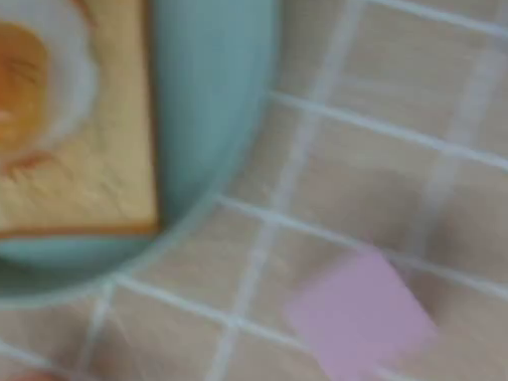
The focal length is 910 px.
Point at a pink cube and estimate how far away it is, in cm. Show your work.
Pixel: (355, 315)
Edges: (311, 351), (406, 286)
Apparent size = √((406 - 311)² + (351 - 286)²) = 115 px
True size ≈ 3.5 cm
Depth = focal length × true size / apparent size = 910 × 3.5 / 115 = 27.7 cm
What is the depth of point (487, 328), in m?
0.303
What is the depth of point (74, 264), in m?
0.326
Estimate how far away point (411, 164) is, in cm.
30.5
